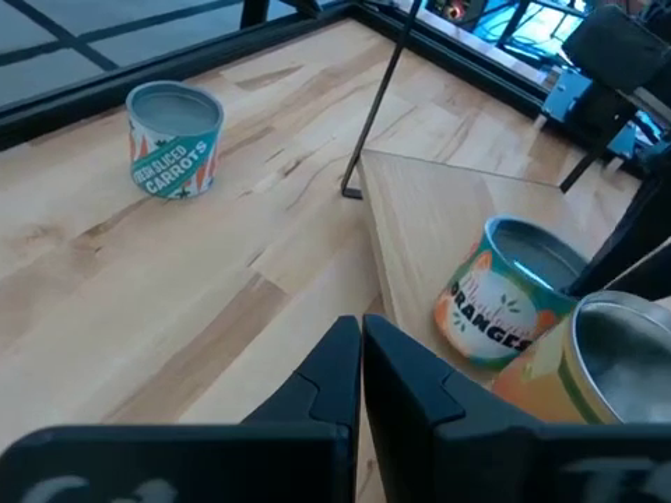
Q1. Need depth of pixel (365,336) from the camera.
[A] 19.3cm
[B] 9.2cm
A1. [B] 9.2cm

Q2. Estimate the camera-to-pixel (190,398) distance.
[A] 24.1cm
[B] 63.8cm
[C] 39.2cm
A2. [A] 24.1cm

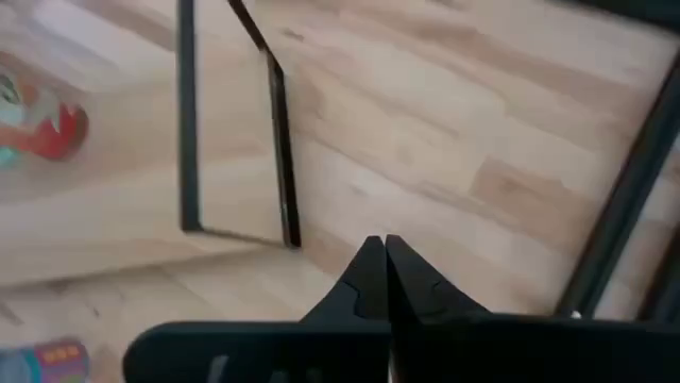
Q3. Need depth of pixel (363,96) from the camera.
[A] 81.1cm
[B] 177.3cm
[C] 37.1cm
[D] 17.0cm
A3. [C] 37.1cm

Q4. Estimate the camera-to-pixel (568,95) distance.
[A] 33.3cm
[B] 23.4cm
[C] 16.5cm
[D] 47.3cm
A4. [A] 33.3cm

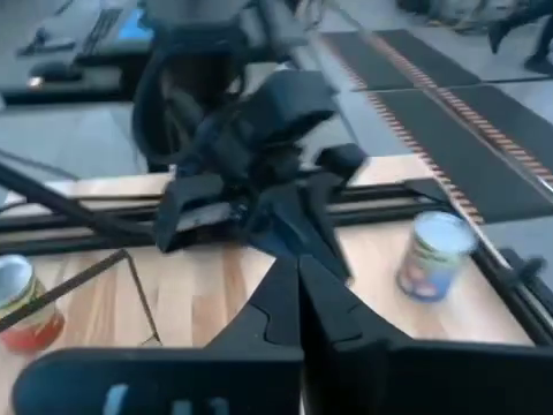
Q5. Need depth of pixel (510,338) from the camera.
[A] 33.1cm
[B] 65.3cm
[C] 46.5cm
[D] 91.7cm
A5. [C] 46.5cm

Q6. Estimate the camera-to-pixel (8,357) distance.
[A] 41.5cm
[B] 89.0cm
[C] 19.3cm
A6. [A] 41.5cm

